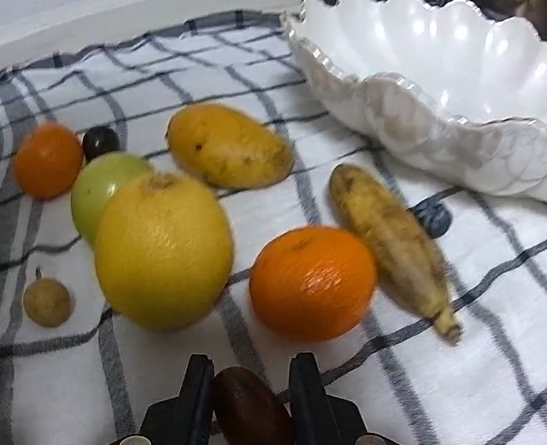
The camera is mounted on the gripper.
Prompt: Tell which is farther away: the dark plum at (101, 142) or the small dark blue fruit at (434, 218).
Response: The dark plum

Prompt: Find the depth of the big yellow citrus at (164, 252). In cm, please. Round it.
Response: 13cm

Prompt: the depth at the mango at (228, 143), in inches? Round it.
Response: 9in

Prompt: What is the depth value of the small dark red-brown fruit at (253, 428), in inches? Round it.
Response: 4in

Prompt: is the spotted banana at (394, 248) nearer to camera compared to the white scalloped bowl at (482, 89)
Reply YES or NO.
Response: YES

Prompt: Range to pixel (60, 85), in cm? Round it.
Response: 36cm

